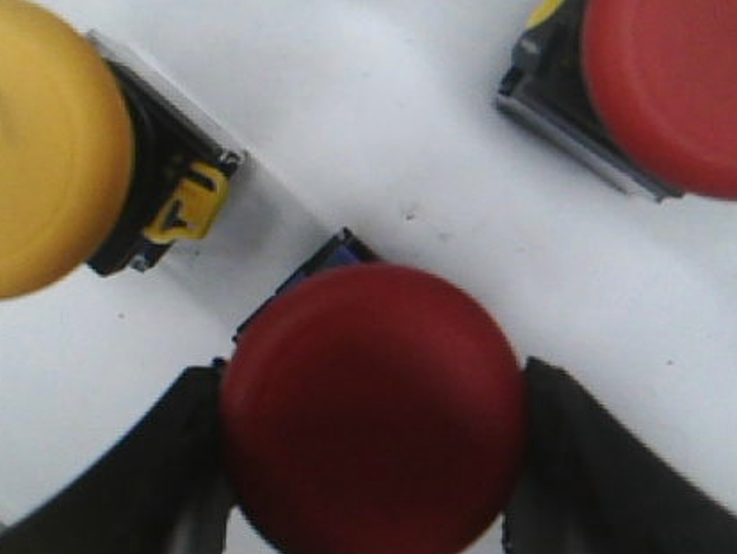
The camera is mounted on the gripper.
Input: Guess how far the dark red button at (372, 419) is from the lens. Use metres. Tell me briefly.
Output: The distance between the lens and the dark red button at (372, 419) is 0.108 m.
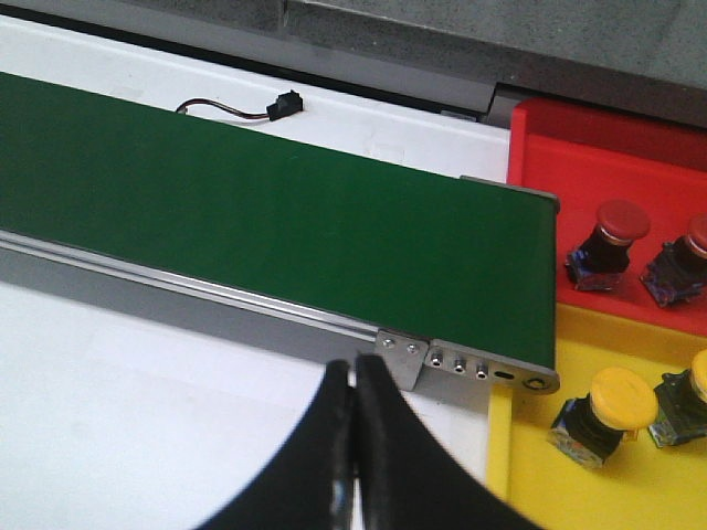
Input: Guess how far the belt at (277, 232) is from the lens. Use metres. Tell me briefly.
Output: The distance between the lens and the belt at (277, 232) is 0.378 m.
